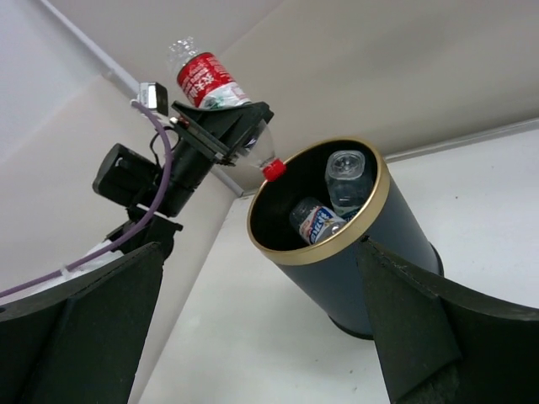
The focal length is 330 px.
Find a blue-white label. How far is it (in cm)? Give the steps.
Pixel: (317, 221)
Edges: (302, 237), (332, 211)
Size in the image = √((332 − 302)² + (237 − 211)²) = 40 px
Real size ≈ 6.1 cm
Depth = focal length × real size / size in the image = 330 × 6.1 / 40 = 50.3 cm
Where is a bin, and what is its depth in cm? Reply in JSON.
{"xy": [392, 225], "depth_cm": 42.0}
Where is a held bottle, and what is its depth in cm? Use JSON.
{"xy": [207, 80], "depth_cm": 43.6}
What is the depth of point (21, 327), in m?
0.07
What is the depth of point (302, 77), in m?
0.77
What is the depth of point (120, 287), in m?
0.11
